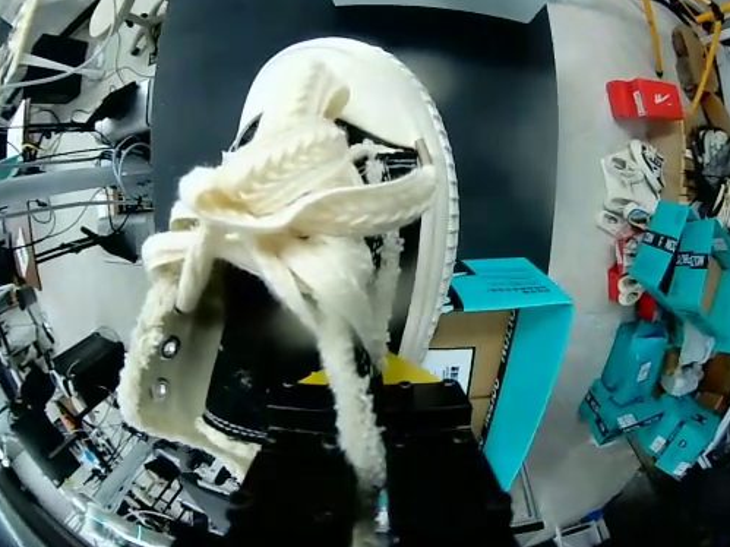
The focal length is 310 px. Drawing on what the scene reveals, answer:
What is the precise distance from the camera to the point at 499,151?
36.7cm

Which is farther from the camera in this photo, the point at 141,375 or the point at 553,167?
the point at 553,167

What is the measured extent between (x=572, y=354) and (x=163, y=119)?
176.7 cm

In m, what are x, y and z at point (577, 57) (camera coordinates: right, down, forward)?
(0.899, -0.882, 0.819)

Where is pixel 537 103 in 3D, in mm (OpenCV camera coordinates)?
(243, -233, 333)

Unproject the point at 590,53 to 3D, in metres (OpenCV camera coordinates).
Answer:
(0.980, -0.921, 0.795)

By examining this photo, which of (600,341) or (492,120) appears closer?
(492,120)

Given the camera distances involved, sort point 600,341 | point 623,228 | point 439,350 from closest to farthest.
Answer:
point 439,350 → point 623,228 → point 600,341

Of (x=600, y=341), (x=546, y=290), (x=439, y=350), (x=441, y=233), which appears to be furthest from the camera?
(x=600, y=341)

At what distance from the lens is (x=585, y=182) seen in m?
0.996

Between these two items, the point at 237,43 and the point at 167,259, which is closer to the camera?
the point at 167,259

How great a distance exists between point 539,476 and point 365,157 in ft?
7.930

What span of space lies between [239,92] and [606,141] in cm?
136.3

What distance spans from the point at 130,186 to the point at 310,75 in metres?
1.334

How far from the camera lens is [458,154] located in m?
0.378

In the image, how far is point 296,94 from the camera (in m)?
0.090

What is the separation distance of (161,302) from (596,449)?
2502 mm

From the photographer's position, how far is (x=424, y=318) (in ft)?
0.381

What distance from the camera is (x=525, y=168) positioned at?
36.9cm

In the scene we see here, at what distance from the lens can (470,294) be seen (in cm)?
30.5

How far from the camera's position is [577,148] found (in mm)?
960

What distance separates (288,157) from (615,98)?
1.459 metres

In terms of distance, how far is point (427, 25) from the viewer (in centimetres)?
32.0
